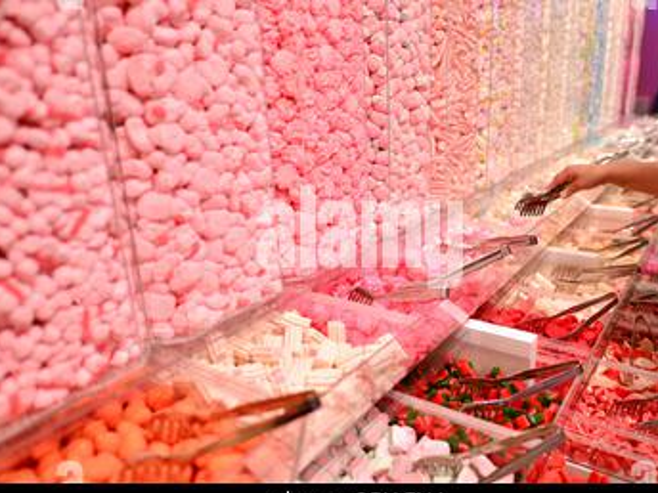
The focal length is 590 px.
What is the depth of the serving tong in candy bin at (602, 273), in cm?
193.1
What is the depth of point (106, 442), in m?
0.84
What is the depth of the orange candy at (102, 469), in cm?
81.0
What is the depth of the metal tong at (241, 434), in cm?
80.2
